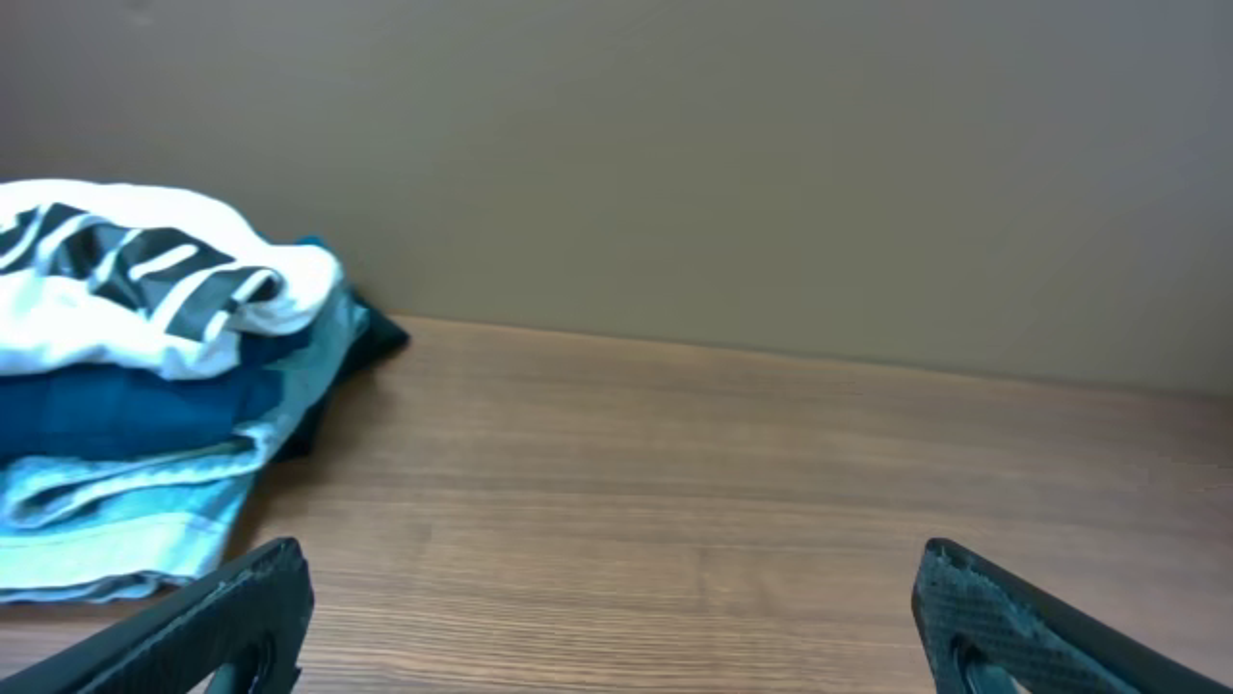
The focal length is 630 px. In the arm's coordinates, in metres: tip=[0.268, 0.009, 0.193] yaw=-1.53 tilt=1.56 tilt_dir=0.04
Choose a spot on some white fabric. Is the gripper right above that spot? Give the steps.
White fabric: at (66, 326)
Going straight down, the gripper lands: below the picture
Gap right in the picture ~ -0.270 m
Gap up in the picture ~ 0.214 m
Picture right, in the arm's axes = (cos(yaw), sin(yaw)) = (cos(-1.53), sin(-1.53)) = (0.041, -0.999)
Picture up, in the arm's axes = (-sin(yaw), cos(yaw)) = (0.999, 0.041)
Move = gap right * picture right + gap up * picture up = -0.270 * (0.041, -0.999) + 0.214 * (0.999, 0.041) = (0.203, 0.279) m
Target = tip + move = (0.268, 0.009) + (0.203, 0.279) = (0.471, 0.288) m
Length of the move = sqrt(0.203**2 + 0.279**2) = 0.345 m
Lined up (within 0.02 m)? 0.345 >= 0.02, so no
